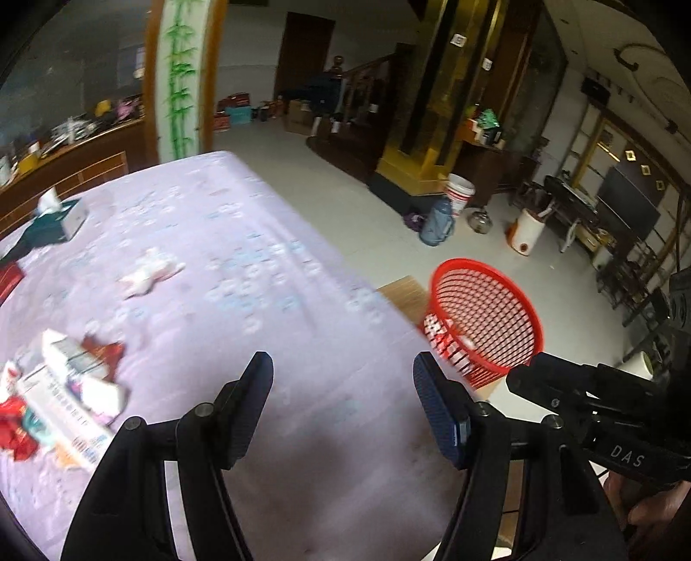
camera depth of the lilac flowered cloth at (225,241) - 14.8 inches.
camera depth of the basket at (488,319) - 17.3 inches.
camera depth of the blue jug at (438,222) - 68.0 inches.
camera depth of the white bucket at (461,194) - 83.1 inches.
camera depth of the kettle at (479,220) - 86.7 inches.
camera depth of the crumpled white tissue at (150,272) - 10.7 inches.
